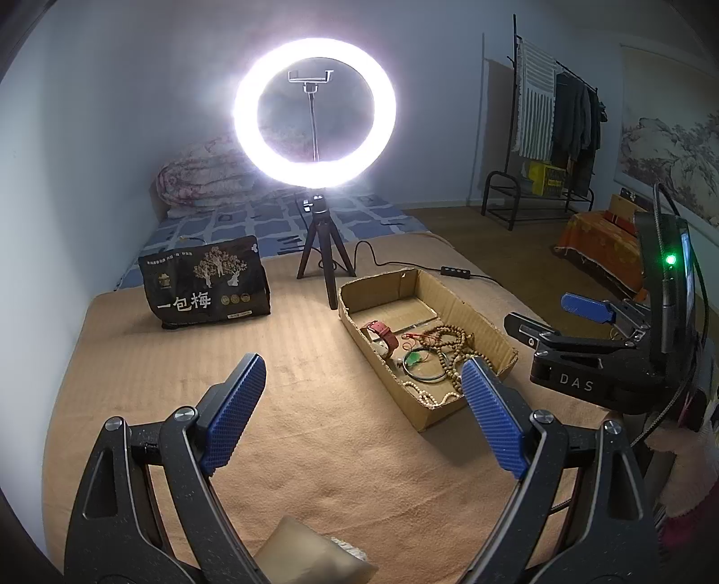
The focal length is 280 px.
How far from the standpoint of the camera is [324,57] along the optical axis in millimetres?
317

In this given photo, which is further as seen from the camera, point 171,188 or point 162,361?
point 171,188

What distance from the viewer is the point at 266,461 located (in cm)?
26.1

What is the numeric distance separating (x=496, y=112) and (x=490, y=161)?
1.500 feet

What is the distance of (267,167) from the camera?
0.407 metres

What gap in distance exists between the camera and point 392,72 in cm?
139.5

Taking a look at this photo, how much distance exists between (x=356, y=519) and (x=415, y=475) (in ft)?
0.278

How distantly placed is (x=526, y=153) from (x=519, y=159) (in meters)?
0.260

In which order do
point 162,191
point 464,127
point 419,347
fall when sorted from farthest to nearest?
point 464,127 → point 162,191 → point 419,347

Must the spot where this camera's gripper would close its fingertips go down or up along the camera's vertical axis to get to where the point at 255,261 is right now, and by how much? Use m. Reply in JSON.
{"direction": "up", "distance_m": 0.073}

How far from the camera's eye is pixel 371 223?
90.1 centimetres

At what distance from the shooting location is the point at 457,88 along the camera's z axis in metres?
1.582

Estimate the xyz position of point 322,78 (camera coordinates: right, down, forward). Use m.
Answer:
(-0.057, -0.305, 0.326)

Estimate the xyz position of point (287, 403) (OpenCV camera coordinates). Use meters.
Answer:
(-0.098, 0.158, 0.335)

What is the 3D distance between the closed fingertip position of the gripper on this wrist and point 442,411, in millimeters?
207

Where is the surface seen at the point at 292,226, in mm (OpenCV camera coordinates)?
(-225, -190, 884)

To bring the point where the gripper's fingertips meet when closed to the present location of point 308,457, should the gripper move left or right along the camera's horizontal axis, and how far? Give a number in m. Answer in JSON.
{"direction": "left", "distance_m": 0.060}

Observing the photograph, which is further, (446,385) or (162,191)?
(162,191)

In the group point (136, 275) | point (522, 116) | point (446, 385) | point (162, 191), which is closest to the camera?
point (446, 385)

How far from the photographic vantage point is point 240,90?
1.042 feet

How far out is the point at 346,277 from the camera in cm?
60.2

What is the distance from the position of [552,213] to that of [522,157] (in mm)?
817

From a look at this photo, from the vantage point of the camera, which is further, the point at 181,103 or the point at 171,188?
the point at 181,103

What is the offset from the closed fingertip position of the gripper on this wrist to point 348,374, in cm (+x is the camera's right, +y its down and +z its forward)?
(-1.7, 9.4, 24.9)

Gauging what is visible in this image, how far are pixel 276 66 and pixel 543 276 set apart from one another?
148.5 centimetres

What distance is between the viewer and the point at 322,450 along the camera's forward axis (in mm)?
280

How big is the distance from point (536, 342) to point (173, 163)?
1.253 m
